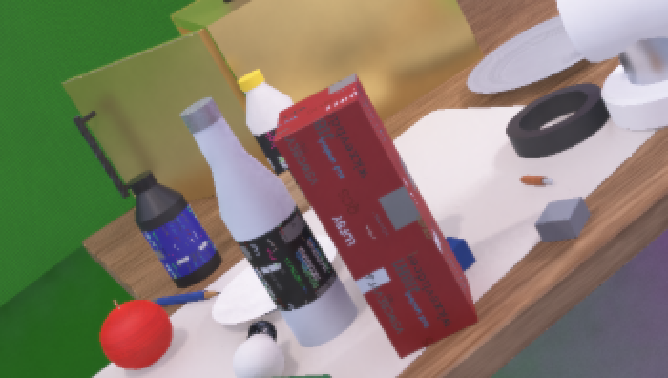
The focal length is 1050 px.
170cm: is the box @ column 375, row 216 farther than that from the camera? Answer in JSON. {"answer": false}
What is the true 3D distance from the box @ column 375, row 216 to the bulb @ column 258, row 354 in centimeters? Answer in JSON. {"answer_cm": 17.6}
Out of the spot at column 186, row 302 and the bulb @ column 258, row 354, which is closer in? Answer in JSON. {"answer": "bulb @ column 258, row 354"}
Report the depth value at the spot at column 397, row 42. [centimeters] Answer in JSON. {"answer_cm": 138.0}
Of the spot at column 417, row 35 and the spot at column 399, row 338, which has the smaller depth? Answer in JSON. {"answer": "spot at column 399, row 338"}
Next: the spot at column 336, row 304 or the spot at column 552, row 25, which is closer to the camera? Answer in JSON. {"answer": "spot at column 336, row 304"}
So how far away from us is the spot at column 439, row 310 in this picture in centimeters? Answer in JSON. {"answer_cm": 81.3}
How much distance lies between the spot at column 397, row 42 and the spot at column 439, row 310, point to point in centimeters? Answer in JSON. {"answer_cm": 63.7}
